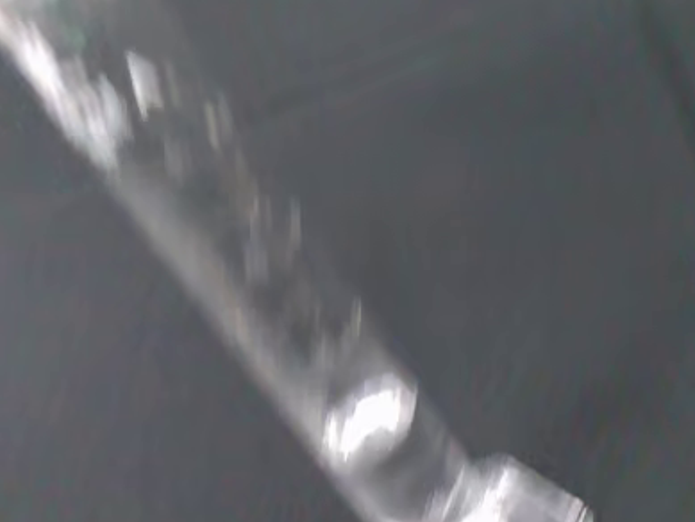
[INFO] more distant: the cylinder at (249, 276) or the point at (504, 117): the point at (504, 117)
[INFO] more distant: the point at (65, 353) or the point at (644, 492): the point at (65, 353)
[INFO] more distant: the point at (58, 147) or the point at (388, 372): the point at (58, 147)
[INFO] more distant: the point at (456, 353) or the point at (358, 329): the point at (456, 353)
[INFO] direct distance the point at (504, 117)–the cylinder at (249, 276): 249 mm
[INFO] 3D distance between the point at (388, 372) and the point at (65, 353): 242 mm
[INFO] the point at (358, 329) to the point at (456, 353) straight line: 124 mm
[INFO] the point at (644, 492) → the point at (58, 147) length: 410 mm
